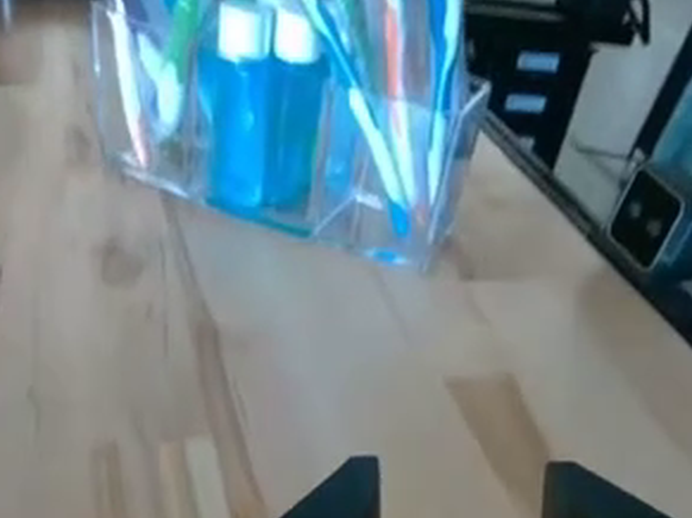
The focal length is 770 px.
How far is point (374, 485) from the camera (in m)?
0.096
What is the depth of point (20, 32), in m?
0.480
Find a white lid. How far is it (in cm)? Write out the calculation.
Location: (241, 13)
Edges: (243, 1), (243, 60)
Size in pixels = 60 − 1 = 59 px
True size ≈ 2.4 cm
Distance from the camera = focal length × true size / size in pixels = 770 × 2.4 / 59 = 31.3 cm
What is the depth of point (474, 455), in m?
0.265
